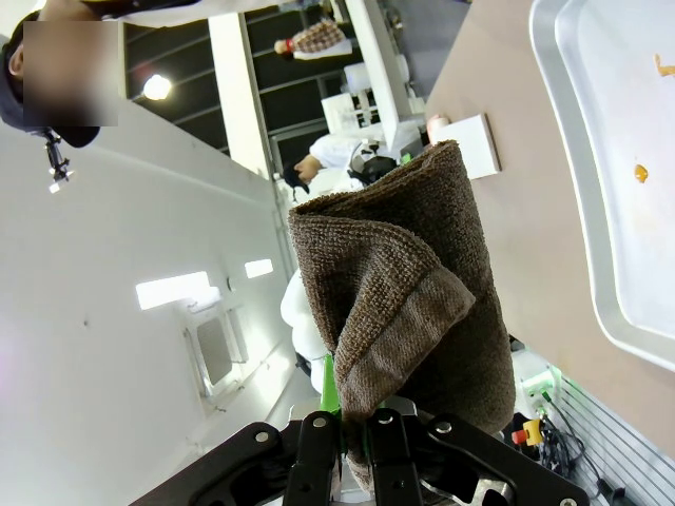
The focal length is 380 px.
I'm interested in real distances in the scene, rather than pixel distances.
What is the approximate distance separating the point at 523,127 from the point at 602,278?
0.838ft

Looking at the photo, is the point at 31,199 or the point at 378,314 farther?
the point at 31,199

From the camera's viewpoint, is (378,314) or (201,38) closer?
(378,314)

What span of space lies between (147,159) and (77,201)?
3.307ft

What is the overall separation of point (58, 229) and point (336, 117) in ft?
13.870

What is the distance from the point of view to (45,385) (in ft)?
4.552

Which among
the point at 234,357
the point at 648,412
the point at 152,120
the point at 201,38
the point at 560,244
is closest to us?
the point at 648,412

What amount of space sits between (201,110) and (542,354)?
602.5 centimetres

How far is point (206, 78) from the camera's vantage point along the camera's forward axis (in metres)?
5.402

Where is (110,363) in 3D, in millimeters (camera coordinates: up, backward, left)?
(-586, -1902, 1307)

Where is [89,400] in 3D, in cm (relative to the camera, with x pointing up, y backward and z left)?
(-73.2, -164.6, 131.0)

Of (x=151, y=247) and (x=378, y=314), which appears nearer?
(x=378, y=314)

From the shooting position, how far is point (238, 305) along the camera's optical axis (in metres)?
3.957

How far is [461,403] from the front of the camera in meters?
0.137

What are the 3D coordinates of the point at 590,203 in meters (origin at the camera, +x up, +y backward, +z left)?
(0.059, -0.331, -0.259)

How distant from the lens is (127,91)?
528.1 centimetres

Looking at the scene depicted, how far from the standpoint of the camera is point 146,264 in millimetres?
2537

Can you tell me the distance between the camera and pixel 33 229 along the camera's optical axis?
1.534 meters

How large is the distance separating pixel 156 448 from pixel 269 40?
6.020m

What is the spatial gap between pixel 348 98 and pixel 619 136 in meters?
5.383

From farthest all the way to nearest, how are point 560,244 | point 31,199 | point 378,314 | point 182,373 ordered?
point 182,373 > point 31,199 > point 560,244 > point 378,314

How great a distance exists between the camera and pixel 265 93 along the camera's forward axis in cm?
577.9

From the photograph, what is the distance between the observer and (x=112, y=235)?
7.246 feet
